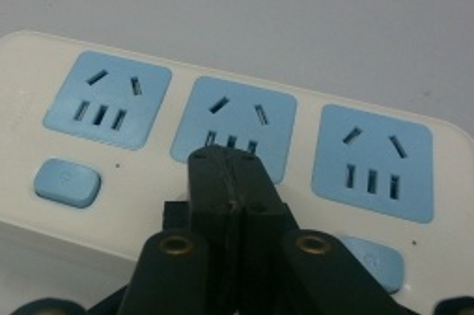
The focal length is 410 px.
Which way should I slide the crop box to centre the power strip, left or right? left
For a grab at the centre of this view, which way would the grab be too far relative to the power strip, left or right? right
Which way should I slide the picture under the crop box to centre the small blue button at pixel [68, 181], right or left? right
